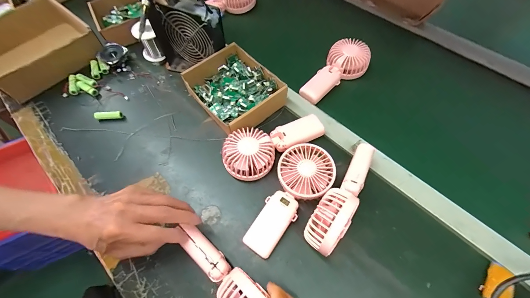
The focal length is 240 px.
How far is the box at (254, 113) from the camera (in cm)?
47.7
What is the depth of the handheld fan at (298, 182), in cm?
37.2
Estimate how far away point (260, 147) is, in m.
0.401
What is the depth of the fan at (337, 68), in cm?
51.9
